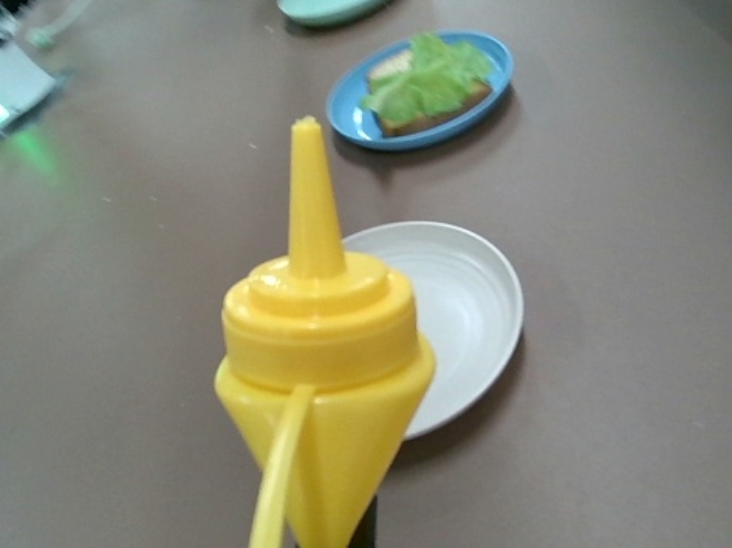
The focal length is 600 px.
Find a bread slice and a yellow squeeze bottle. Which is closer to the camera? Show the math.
Bread slice: at (390, 127), depth ≈ 59.1 cm
Yellow squeeze bottle: at (325, 372), depth ≈ 10.8 cm
Compare the depths: 10.8 < 59.1
Answer: yellow squeeze bottle
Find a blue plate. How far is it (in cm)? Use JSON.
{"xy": [353, 123], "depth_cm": 63.2}
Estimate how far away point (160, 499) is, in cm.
42.1
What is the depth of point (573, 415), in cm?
37.0
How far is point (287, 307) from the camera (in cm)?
10.9
